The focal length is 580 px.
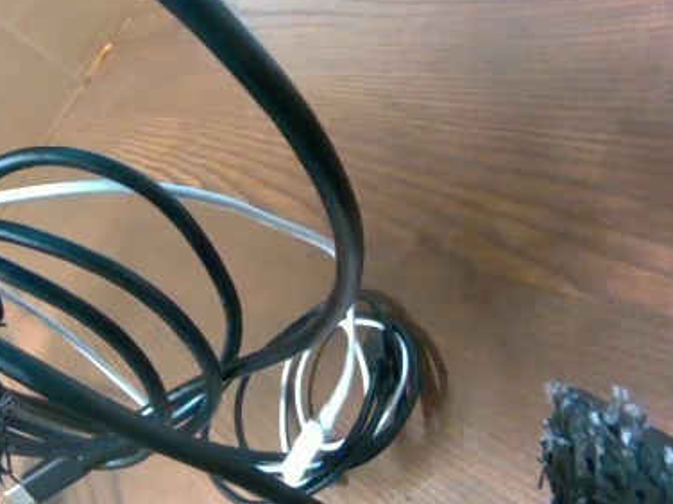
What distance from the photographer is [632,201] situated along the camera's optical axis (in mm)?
298

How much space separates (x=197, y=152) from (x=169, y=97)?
0.153 metres

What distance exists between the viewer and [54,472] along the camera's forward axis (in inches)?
6.28

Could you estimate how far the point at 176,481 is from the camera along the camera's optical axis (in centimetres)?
37.9

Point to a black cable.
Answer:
[217, 460]

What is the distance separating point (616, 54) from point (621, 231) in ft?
0.373

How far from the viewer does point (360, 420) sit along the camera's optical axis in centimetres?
29.3

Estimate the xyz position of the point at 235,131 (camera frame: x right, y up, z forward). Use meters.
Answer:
(-0.098, 0.116, 0.548)

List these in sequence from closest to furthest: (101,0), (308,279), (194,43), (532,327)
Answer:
1. (532,327)
2. (308,279)
3. (194,43)
4. (101,0)

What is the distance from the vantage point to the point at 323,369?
1.164 ft

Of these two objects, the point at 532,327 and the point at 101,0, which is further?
the point at 101,0

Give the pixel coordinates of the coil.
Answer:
[357,386]

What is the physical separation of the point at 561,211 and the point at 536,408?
0.103 metres

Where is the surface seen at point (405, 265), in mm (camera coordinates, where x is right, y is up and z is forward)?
(40, -8, 356)

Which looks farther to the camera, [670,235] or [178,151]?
[178,151]

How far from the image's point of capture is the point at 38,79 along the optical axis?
0.854 metres

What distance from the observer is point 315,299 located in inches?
15.17

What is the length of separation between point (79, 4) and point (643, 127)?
862 millimetres

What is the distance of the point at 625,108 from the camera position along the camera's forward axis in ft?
1.062
